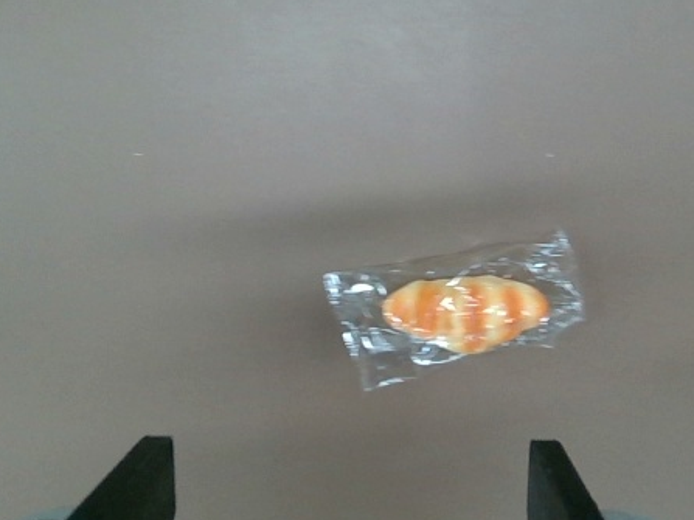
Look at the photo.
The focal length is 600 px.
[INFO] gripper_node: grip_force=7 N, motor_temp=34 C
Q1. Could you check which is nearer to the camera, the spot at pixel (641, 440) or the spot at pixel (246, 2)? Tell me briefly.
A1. The spot at pixel (246, 2) is nearer.

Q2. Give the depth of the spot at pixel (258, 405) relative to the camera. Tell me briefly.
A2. Looks like 0.536 m.

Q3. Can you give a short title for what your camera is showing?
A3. Packaged bread roll on grey

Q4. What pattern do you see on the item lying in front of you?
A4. It has orange stripes across a pale cream body.

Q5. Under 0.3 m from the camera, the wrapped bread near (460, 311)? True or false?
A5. false

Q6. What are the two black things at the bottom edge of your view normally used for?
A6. They look like my gripper fingers, which are used to grasp and hold objects.

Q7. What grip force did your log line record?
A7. The log line recorded a grip force of 7 N.

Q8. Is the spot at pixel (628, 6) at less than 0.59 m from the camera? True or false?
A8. true

